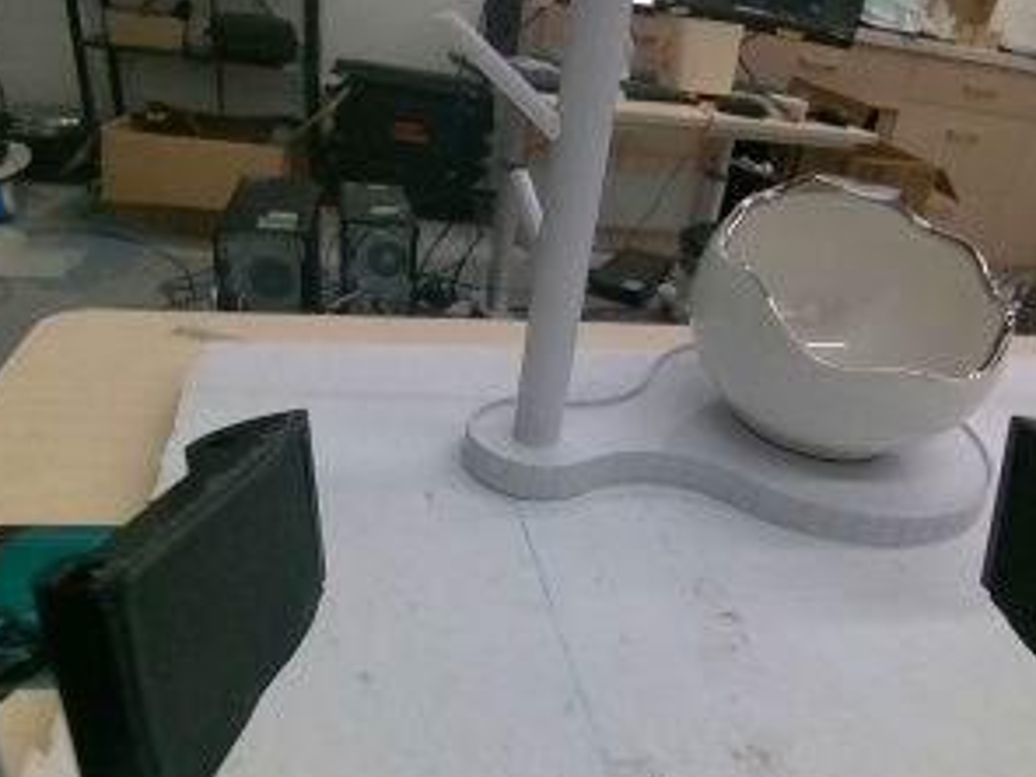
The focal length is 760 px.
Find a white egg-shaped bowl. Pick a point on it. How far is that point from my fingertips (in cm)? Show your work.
Where the fingertips would meet: pixel (642, 459), depth ≈ 11.4 cm
White egg-shaped bowl: pixel (852, 320), depth ≈ 38.6 cm
Ahead = object depth − fingertip depth = 38.6 − 11.4 = 27.2 cm
Right of the fingertips ≈ 13.0 cm
Down from the fingertips ≈ -5.3 cm
Distance = √(ahead² + right² + down²) = √(27.2² + 13.0² + (-5.3)²) = 30.6 cm
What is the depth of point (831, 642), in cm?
25.7
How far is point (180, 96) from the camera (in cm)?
265.0
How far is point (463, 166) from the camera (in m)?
2.735
